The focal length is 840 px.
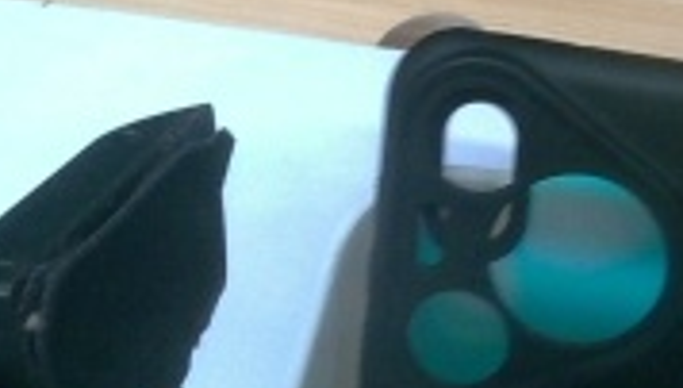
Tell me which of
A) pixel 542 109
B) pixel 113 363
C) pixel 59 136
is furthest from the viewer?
pixel 59 136

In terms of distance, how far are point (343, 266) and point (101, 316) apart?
86mm

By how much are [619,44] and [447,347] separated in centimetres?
20.9

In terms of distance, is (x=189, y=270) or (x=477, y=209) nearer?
(x=189, y=270)

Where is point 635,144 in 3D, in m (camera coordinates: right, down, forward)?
(0.047, -0.008, 0.127)

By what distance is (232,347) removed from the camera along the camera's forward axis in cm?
25.6

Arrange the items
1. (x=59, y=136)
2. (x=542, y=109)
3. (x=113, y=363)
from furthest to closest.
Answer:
(x=59, y=136) > (x=542, y=109) > (x=113, y=363)

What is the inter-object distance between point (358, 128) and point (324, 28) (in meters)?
0.07

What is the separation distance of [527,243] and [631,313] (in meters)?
0.02

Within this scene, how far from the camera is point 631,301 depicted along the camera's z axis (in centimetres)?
13.3

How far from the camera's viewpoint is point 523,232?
5.37 inches

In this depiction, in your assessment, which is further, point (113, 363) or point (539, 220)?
point (539, 220)

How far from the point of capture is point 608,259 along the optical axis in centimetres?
13.3

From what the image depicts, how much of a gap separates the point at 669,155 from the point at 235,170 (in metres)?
0.18

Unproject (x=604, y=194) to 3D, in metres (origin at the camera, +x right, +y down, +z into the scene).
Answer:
(0.042, 0.000, 0.130)

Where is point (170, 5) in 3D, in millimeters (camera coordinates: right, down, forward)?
(-71, -80, 364)

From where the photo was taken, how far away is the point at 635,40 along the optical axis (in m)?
0.31

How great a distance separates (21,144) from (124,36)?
0.05 meters

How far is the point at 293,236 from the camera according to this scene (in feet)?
0.89

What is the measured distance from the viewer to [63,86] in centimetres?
31.9

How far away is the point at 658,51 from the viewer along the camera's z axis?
1.009ft

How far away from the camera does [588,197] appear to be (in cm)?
13.1
